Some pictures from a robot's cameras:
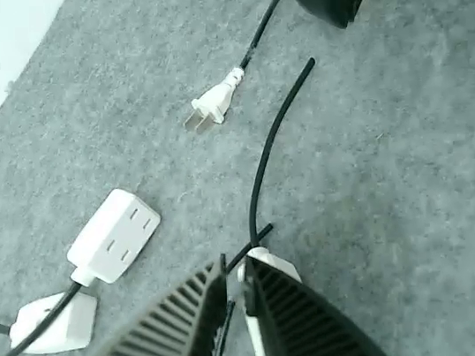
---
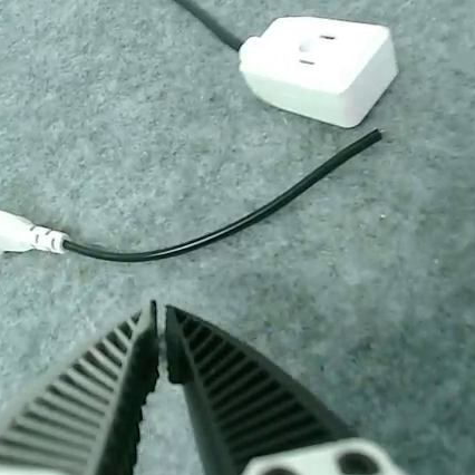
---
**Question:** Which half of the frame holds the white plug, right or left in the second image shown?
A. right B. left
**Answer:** A

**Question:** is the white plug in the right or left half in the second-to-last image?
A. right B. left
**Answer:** B

